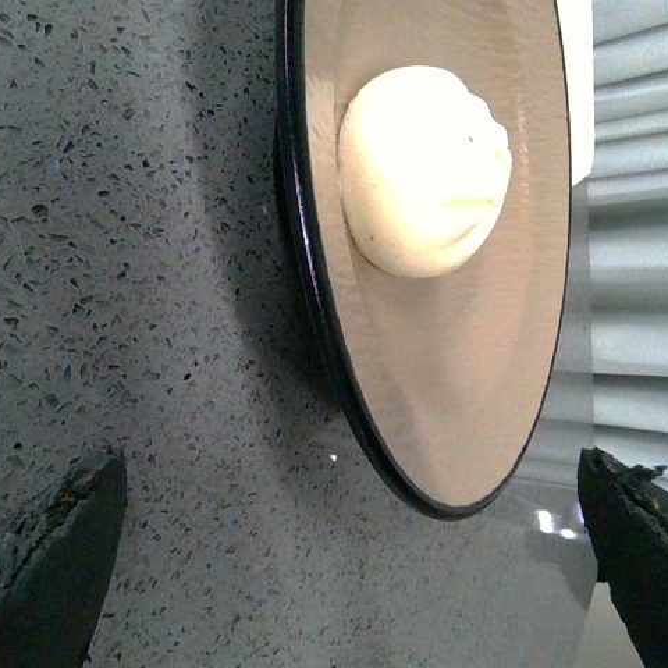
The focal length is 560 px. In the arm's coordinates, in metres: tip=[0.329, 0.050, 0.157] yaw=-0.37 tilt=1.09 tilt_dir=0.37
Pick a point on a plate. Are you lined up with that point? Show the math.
Plate: at (439, 362)
Going straight down, the gripper lands at: (142, 447)
Gap right in the image: about 0.108 m
Gap up in the image: about 0.027 m
Image right, in the arm's axes = (cos(yaw), sin(yaw)) = (cos(-0.37), sin(-0.37)) = (0.932, -0.362)
Image up, in the arm's axes = (-sin(yaw), cos(yaw)) = (0.362, 0.932)
Move = gap right * image right + gap up * image up = 0.108 * (0.932, -0.362) + 0.027 * (0.362, 0.932) = (0.110, -0.014) m
New position = tip + move = (0.329, 0.050) + (0.110, -0.014) = (0.439, 0.036) m
Length of the move = sqrt(0.110^2 + (-0.014)^2) = 0.111 m
Lined up (within 0.02 m)? 0.111 >= 0.02, so no
